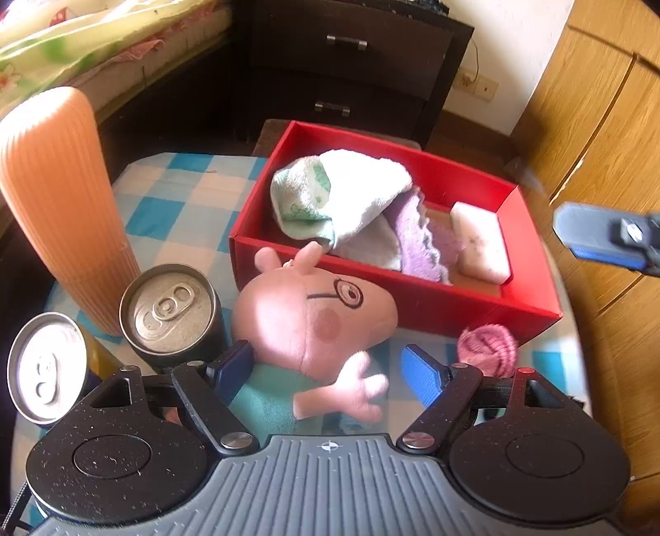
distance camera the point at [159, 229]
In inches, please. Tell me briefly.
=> The point at [159, 229] appears at a camera distance of 10.7 inches.
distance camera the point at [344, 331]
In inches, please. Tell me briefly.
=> The point at [344, 331] appears at a camera distance of 6.3 inches.
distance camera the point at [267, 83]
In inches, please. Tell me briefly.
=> The point at [267, 83] appears at a camera distance of 25.4 inches.
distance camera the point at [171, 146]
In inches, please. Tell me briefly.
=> The point at [171, 146] appears at a camera distance of 18.4 inches.
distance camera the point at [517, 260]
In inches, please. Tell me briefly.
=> The point at [517, 260] appears at a camera distance of 11.5 inches.
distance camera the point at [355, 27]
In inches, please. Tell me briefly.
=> The point at [355, 27] appears at a camera distance of 19.9 inches.
